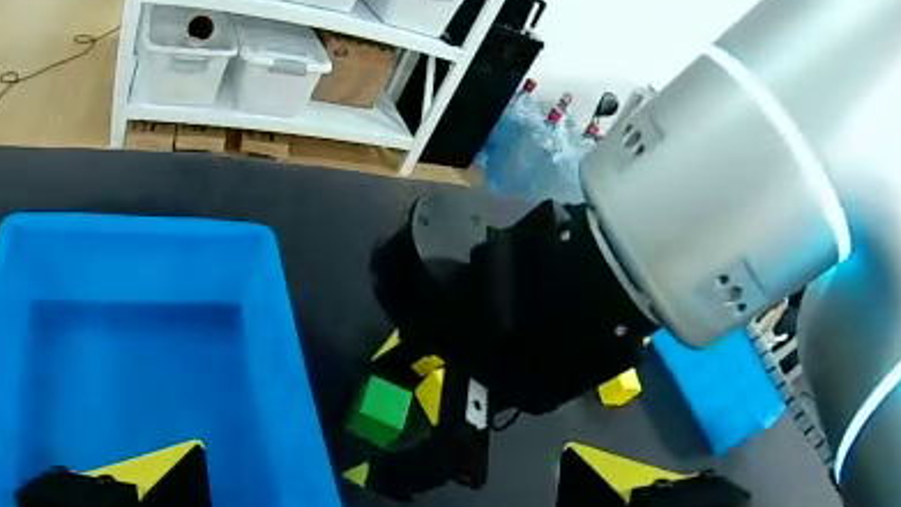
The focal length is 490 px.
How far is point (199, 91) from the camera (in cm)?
136.7
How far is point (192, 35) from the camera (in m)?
1.229
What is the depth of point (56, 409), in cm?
22.5
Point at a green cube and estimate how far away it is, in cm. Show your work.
Pixel: (383, 406)
Endpoints: (366, 442), (394, 386)
Apparent size = √((394 − 366)² + (442 − 386)²) = 63 px
True size ≈ 4.0 cm
Distance from the camera = focal length × true size ÷ apparent size = 490 × 4.0 ÷ 63 = 31.1 cm
